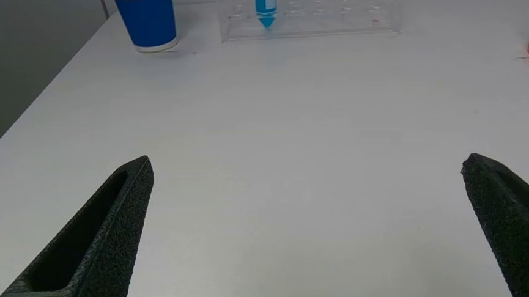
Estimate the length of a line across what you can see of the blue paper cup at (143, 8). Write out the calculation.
Real size ≈ 6.5 cm
Edges: (120, 13), (172, 2)
Apparent size = sqrt((172 - 120)^2 + (13 - 2)^2) = 53 px
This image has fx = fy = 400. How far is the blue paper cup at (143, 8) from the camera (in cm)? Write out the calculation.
Depth = focal length * real size / apparent size = 400 * 6.5 / 53 = 49.1 cm
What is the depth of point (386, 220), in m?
0.278
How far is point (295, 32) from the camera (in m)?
0.534
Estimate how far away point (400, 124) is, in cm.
36.3
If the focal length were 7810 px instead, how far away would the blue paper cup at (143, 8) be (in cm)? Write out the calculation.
Depth = focal length * real size / apparent size = 7810 * 6.5 / 53 = 957.8 cm
